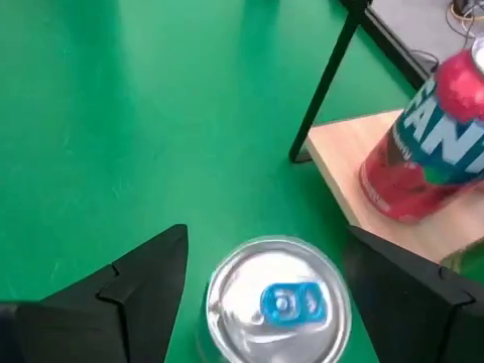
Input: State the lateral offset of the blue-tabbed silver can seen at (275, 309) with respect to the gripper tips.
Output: right: 0.3 cm
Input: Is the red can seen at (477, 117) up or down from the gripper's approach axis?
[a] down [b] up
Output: b
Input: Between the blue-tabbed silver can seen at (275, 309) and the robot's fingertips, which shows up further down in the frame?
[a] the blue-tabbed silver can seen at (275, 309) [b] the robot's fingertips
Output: a
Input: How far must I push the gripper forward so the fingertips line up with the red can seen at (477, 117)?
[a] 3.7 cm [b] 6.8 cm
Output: b
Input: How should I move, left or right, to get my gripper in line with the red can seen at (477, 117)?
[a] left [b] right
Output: b
